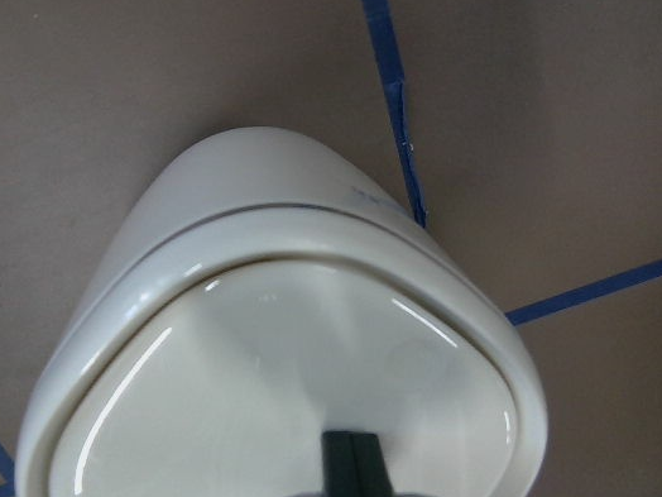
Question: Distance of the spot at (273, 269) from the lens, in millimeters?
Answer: Roughly 126 millimeters from the viewpoint.

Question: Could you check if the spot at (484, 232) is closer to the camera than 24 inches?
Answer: Yes

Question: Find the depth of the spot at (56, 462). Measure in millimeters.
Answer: The camera is 139 millimeters from the spot at (56, 462).

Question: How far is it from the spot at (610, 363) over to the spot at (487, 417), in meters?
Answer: The distance is about 0.213 meters.

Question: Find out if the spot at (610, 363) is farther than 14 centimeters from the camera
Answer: Yes

